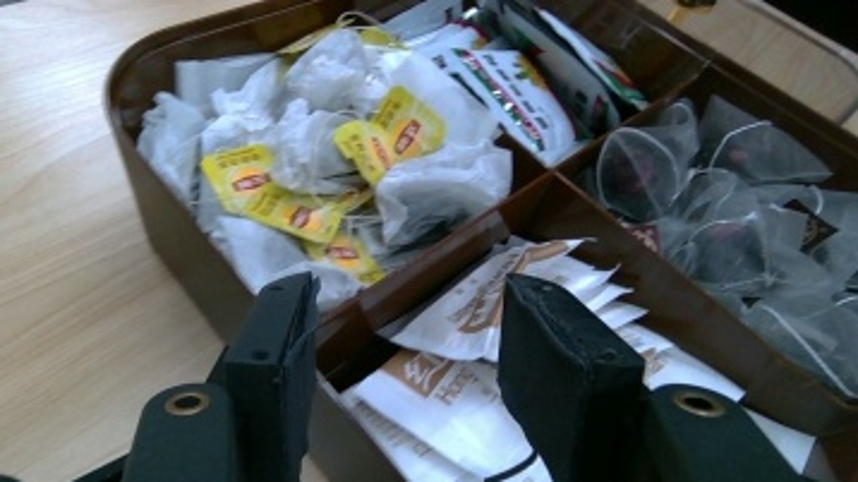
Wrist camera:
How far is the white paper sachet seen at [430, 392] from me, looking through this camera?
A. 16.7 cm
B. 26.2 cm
A
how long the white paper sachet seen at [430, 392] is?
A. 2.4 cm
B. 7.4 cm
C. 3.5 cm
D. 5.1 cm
D
